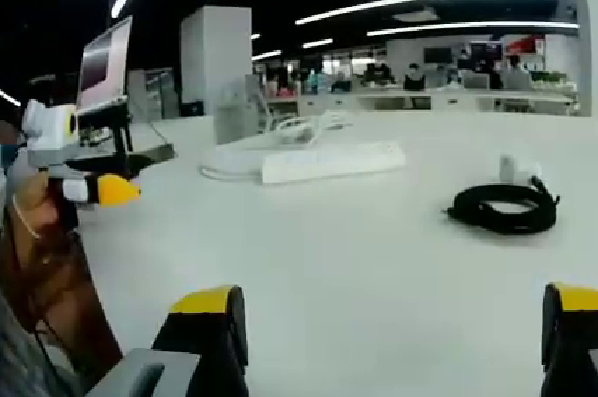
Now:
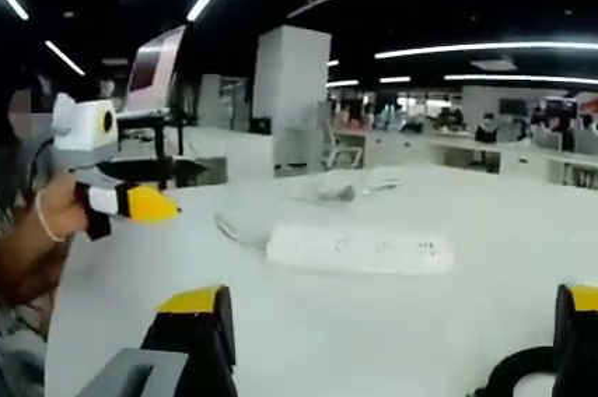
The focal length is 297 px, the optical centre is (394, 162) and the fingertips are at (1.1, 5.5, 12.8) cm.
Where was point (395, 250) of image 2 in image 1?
[363, 153]
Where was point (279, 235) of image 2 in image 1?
[268, 161]
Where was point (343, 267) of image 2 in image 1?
[324, 173]
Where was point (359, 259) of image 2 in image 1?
[336, 164]
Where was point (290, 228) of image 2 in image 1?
[276, 155]
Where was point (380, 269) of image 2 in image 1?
[353, 169]
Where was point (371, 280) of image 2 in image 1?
[349, 177]
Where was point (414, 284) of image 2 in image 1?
[382, 175]
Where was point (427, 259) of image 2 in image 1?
[389, 157]
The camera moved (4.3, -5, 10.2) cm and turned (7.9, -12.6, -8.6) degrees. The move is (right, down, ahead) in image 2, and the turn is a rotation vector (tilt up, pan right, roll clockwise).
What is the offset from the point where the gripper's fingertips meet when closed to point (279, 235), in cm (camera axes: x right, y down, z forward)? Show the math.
Same point in image 1: (268, 161)
Lens distortion: small
Without the rotation = (268, 161) rotated by (-7.9, 12.6, 8.6) degrees = (337, 188)
Parallax in x = 337 - 279 = 58 px
Pixels from centre = 337 - 394 = -57 px
Depth = (focal length * move right - pixels from centre * move ahead) / parallax = (297 * 4.3 - (-57) * 10.2) / 58 = (1277.1 - (-581.4)) / 58 = 1858.5 / 58 = 32.0 cm
Right of the camera: about -13.4 cm
Down from the camera: about 8.6 cm
From the fingertips = (right, down, depth) - fingertips = (-13.4, 8.6, 32.0) - (1.1, 5.5, 12.8) = (-14.5, 3.1, 19.2) cm
Between the fingers? no
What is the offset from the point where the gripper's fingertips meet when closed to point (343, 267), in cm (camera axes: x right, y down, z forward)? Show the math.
Same point in image 1: (324, 173)
Lens distortion: too large to triangulate
Depth: about 30.2 cm
Right of the camera: about -5.5 cm
Down from the camera: about 11.3 cm
From the fingertips = (right, down, depth) - fingertips = (-5.5, 11.3, 30.2) - (1.1, 5.5, 12.8) = (-6.6, 5.8, 17.4) cm
Between the fingers? no
